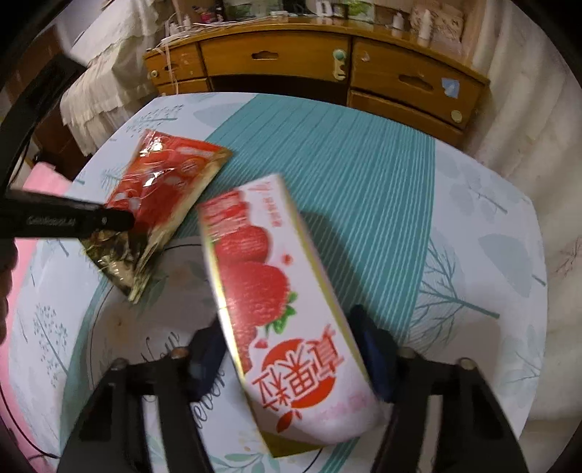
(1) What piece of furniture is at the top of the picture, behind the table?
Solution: A wooden cabinet with drawers
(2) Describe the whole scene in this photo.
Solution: A tall carton with red fruit pictures lies on a table covered by a pale patterned cloth with a teal stripe, and dark gripper fingers reach in from the bottom edge. To the left, another dark gripper is at a shiny reddish-brown packet. A wooden piece of furniture with drawers and some light curtains are in the background.
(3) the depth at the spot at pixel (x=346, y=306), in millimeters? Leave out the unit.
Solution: 126
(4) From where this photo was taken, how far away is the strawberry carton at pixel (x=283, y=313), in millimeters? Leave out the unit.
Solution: 87
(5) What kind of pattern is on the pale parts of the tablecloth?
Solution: Thin branch or plant designs
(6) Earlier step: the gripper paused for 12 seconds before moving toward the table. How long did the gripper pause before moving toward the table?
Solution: 12 seconds
